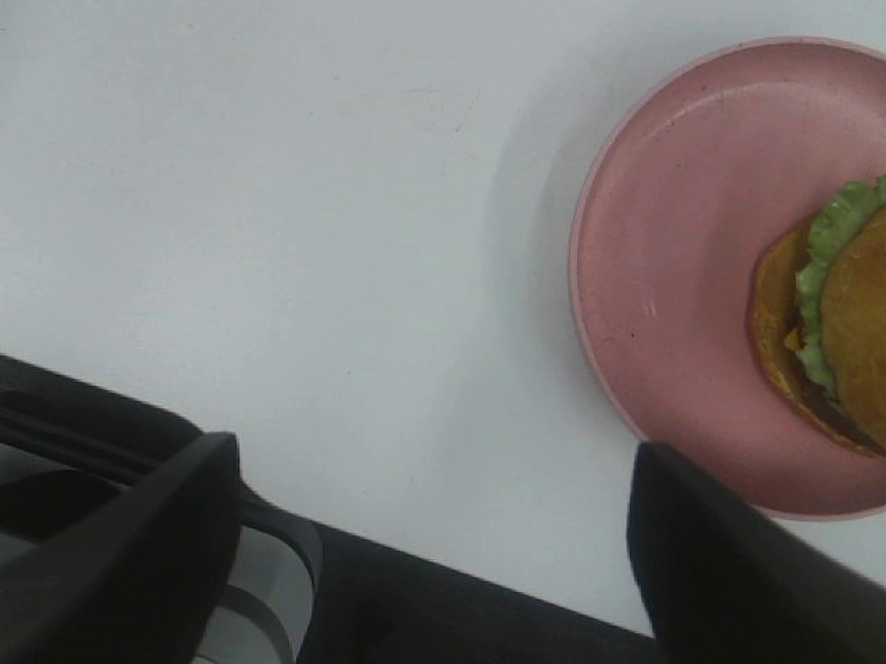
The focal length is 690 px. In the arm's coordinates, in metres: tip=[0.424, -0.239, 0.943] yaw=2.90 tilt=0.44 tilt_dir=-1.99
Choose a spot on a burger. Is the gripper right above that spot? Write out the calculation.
Burger: pixel (817, 311)
Where the gripper would land: (398, 408)
Offset right in the picture ≈ 0.154 m
Offset up in the picture ≈ 0.040 m
Picture right, in the arm's axes = (cos(yaw), sin(yaw)) = (cos(2.90), sin(2.90)) = (-0.971, 0.239)
Picture up, in the arm's axes = (-sin(yaw), cos(yaw)) = (-0.239, -0.971)
Move = offset right · picture right + offset up · picture up = 0.154 · (-0.971, 0.239) + 0.040 · (-0.239, -0.971) = (-0.159, -0.002) m
New position = tip + move = (0.424, -0.239) + (-0.159, -0.002) = (0.265, -0.241) m
Length of the move = √((-0.159)² + (-0.002)²) = 0.159 m
Lined up (within 0.02 m)? 0.159 ≥ 0.02, so no
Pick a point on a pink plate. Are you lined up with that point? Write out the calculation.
Pink plate: pixel (737, 148)
Where the gripper would land: (398, 408)
Offset right in the picture ≈ 0.150 m
Offset up in the picture ≈ 0.116 m
Picture right, in the arm's axes = (cos(yaw), sin(yaw)) = (cos(2.90), sin(2.90)) = (-0.971, 0.239)
Picture up, in the arm's axes = (-sin(yaw), cos(yaw)) = (-0.239, -0.971)
Move = offset right · picture right + offset up · picture up = 0.150 · (-0.971, 0.239) + 0.116 · (-0.239, -0.971) = (-0.173, -0.077) m
New position = tip + move = (0.424, -0.239) + (-0.173, -0.077) = (0.251, -0.316) m
Length of the move = √((-0.173)² + (-0.077)²) = 0.189 m
Lined up (within 0.02 m)? 0.189 ≥ 0.02, so no
